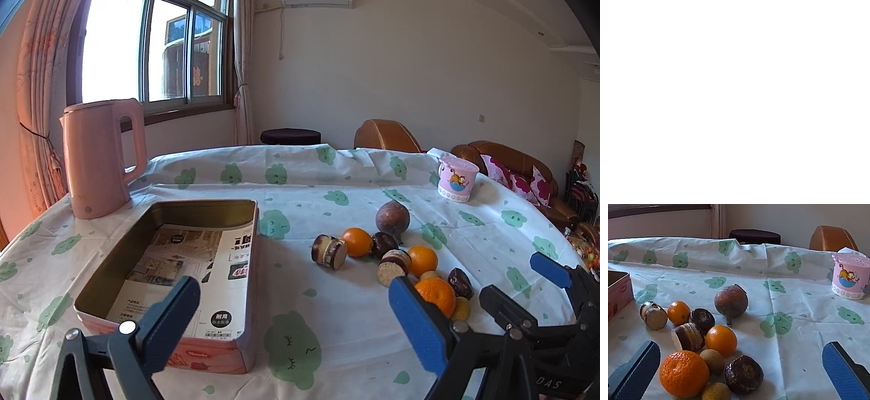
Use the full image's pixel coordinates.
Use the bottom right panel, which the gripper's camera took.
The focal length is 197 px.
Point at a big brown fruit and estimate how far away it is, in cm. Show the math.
Pixel: (731, 301)
Endpoints: (722, 288), (741, 315)
Size in pixels = √((741 − 722)² + (315 − 288)²) = 33 px
Actual size ≈ 4.8 cm
Distance = focal length × actual size / size in pixels = 197 × 4.8 / 33 = 28.7 cm
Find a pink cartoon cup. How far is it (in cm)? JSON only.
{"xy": [852, 277], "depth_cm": 36.4}
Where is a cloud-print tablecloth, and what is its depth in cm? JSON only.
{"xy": [802, 321], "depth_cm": 29.4}
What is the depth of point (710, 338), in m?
0.213
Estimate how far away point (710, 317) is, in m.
0.259
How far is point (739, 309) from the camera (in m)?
0.280
